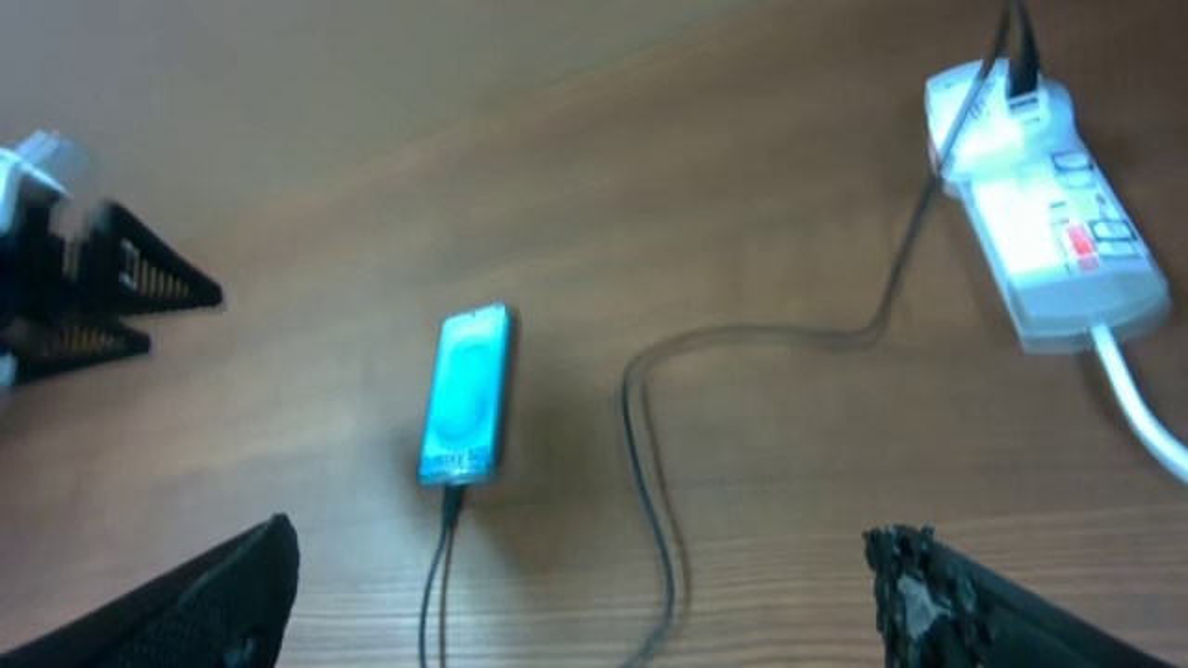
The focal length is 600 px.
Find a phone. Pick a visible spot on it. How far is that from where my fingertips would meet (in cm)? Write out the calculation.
Where the fingertips would meet: pixel (586, 553), depth ≈ 9.5 cm
Phone: pixel (464, 420), depth ≈ 46.3 cm
Forward = object depth - fingertip depth = 46.3 - 9.5 = 36.8 cm
Right of the fingertips ≈ -9.4 cm
Down from the fingertips ≈ 3.3 cm
Straight-line distance = sqrt(forward^2 + right^2 + down^2) = sqrt(36.8^2 + (-9.4)^2 + 3.3^2) = 38.1 cm
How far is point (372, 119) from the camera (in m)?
0.71
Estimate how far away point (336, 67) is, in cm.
65.3
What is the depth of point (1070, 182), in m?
0.34
